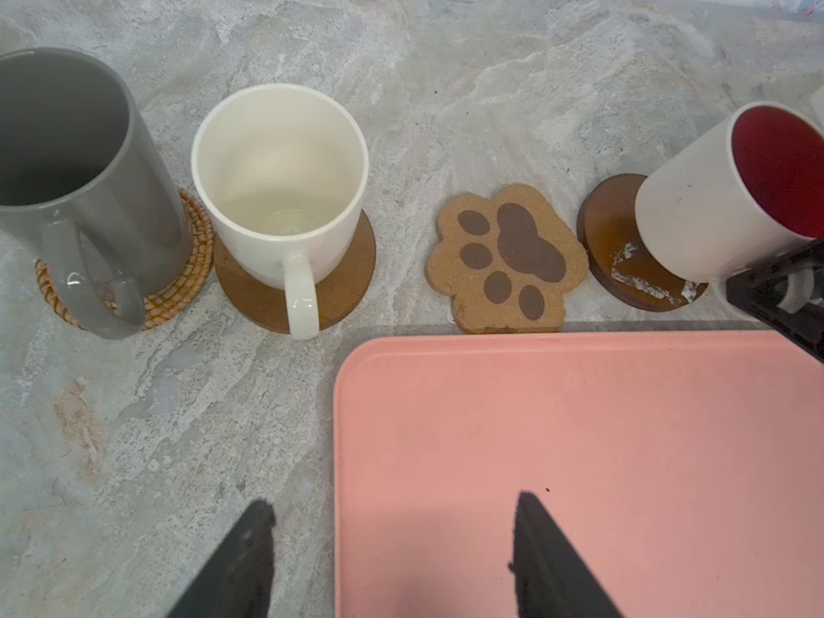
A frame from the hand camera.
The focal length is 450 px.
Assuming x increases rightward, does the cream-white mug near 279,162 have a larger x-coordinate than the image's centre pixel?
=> no
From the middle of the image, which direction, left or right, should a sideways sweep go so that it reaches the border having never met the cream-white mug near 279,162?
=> right
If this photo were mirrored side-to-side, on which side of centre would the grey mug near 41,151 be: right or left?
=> right
